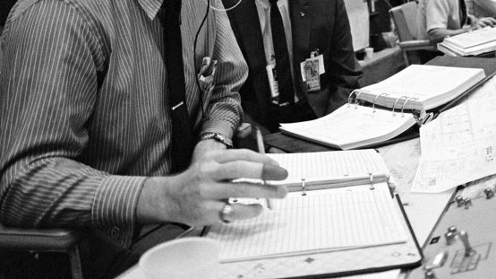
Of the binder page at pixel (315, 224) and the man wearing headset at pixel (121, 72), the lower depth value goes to the binder page.
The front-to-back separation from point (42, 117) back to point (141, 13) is 0.226 meters.
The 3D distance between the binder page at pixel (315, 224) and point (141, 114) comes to 0.484 meters.
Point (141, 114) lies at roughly 1.155 meters from the camera.
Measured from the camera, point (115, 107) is 1.109 meters away.
